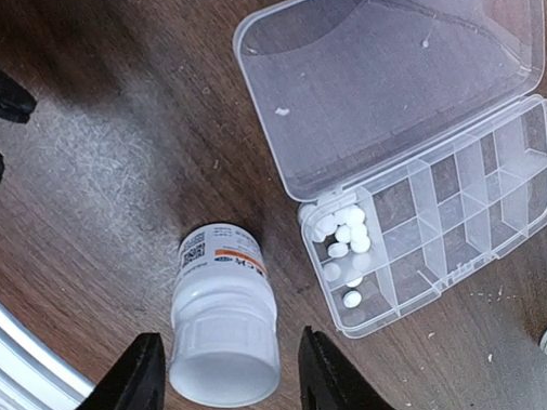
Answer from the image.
The fingertips would come level with the pill organizer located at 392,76 after a forward move of 2.6 in.
The distance separating the white bottle located at 224,365 from the fingertips is 0.5 in.
Compared with the fingertips, the pill organizer sits off to the side by 2.4 in to the right.
The up/down offset of the pill organizer from the tool axis, in the gripper frame, is 2.5 in up.
